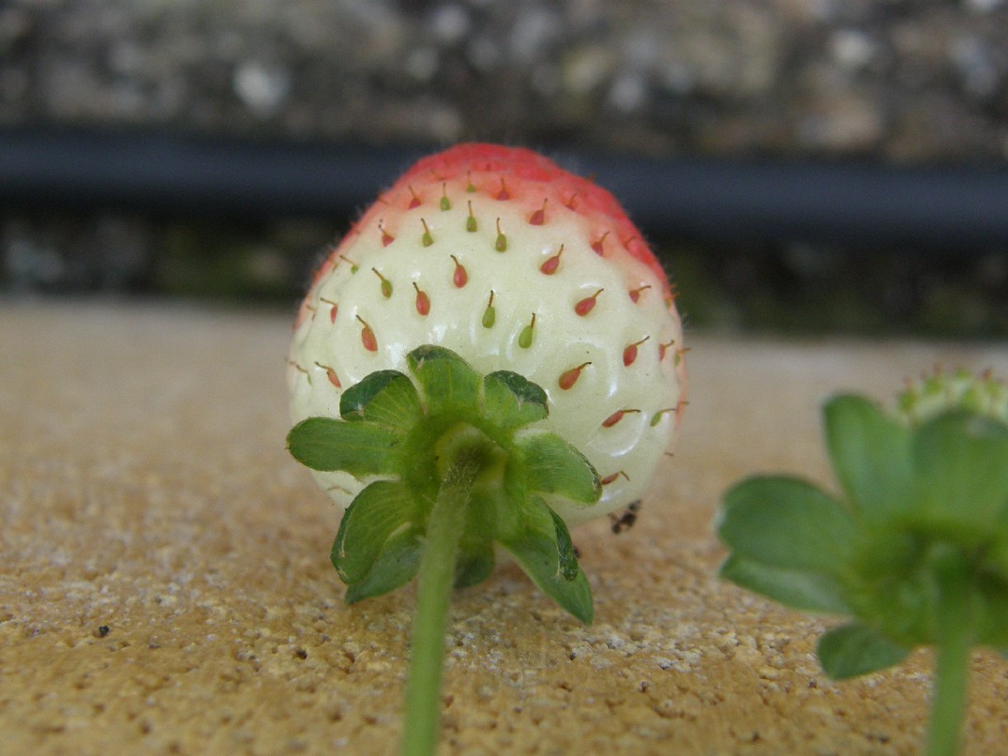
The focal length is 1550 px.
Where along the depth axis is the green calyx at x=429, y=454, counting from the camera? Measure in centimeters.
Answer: 9.0
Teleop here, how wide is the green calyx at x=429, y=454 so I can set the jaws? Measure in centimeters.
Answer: 1.6
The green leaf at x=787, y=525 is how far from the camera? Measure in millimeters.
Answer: 78
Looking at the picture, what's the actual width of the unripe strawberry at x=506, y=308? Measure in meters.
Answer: 0.023
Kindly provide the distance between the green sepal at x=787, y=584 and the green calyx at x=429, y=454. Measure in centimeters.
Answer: 2.2
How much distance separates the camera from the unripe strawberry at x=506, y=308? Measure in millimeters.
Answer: 92
